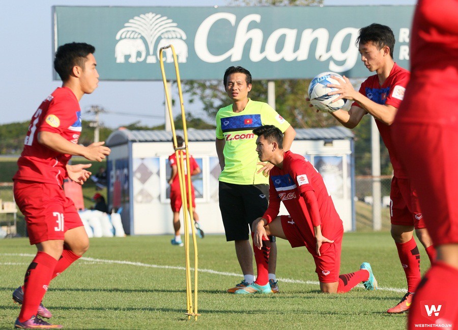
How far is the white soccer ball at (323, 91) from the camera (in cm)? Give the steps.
Opposite edges: (327, 71), (327, 112)
Real size ≈ 30.5 cm
Apparent size = 112 - 71 = 41 px
Focal length ≈ 1420 px
Distance from the camera = focal length * real size / apparent size = 1420 * 30.5 / 41 = 1056.3 cm
